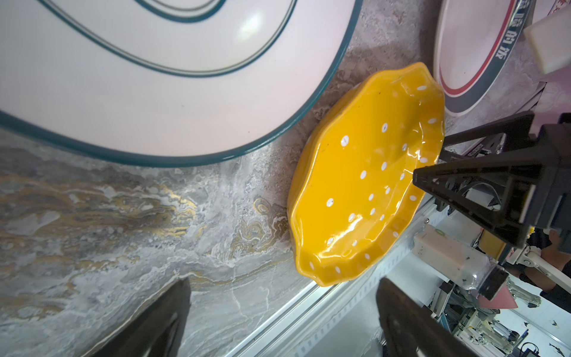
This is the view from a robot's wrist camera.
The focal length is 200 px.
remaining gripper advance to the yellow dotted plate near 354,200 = 98 mm
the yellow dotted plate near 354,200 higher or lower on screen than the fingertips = higher
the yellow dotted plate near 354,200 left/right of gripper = right
